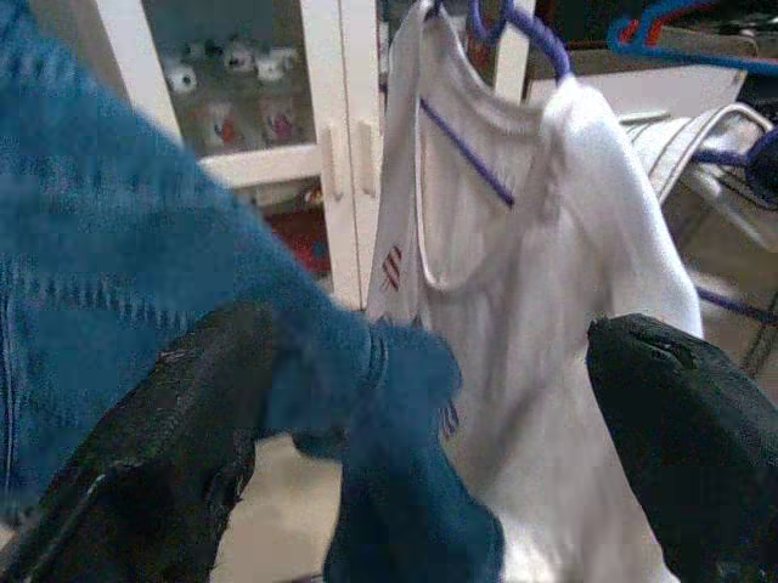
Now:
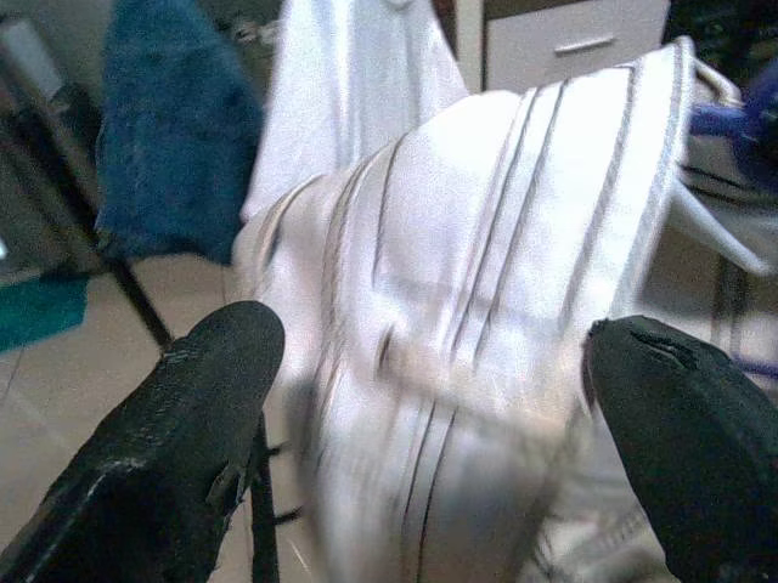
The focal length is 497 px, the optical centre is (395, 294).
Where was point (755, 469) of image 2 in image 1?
on the gripper
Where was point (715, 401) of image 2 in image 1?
on the gripper
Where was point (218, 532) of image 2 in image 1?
on the gripper
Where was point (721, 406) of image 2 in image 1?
on the gripper
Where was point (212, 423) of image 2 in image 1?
on the gripper
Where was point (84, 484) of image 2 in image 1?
on the gripper
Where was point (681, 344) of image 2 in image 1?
on the gripper
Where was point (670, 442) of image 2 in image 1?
on the gripper
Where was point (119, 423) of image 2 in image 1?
on the gripper
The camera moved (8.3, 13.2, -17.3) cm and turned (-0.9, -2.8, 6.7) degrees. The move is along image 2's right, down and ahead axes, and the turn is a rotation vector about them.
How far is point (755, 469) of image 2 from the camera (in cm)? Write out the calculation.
In image 1: it moves with the camera, so can't triangulate
Depth ~ 6.1 cm
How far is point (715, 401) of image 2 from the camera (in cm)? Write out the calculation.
In image 1: it moves with the camera, so can't triangulate
Depth ~ 6.7 cm
